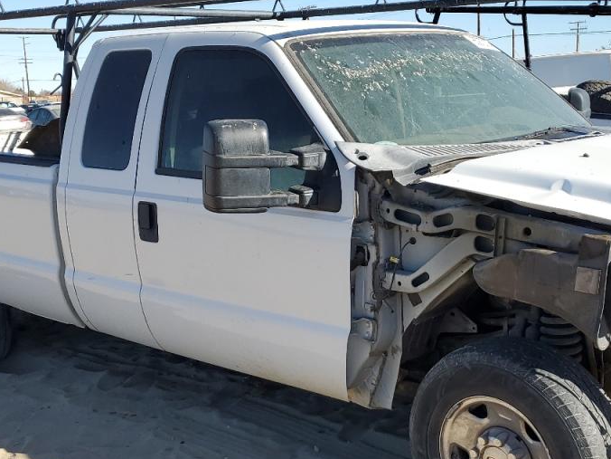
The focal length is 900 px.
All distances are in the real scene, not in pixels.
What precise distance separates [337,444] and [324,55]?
6.42ft

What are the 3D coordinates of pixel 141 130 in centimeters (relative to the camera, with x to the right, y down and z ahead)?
(-84, -50, 477)

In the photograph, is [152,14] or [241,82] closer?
[241,82]

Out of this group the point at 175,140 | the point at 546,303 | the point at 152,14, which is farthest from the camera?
the point at 152,14

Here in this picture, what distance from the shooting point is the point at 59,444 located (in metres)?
4.97

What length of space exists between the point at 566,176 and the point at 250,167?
1211 millimetres

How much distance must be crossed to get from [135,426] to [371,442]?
1367mm

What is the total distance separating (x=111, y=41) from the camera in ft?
16.8

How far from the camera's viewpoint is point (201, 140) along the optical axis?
14.9ft

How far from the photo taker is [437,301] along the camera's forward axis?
12.1 ft

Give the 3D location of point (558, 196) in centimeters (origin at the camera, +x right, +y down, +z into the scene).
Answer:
(94, -13, 331)

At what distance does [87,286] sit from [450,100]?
2.28 m

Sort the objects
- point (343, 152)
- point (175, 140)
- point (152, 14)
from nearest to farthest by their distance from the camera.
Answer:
point (343, 152), point (175, 140), point (152, 14)

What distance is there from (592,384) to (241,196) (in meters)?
1.52

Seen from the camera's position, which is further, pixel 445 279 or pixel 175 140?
pixel 175 140

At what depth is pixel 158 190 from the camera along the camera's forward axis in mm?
4617

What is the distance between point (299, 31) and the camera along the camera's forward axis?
4.39 m

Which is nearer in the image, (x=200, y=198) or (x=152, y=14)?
(x=200, y=198)

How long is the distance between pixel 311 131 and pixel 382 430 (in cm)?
171

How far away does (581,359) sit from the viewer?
365cm

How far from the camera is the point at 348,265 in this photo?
150 inches

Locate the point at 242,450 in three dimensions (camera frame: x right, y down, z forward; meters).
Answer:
(-0.32, 1.14, 4.64)

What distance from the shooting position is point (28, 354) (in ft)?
21.5
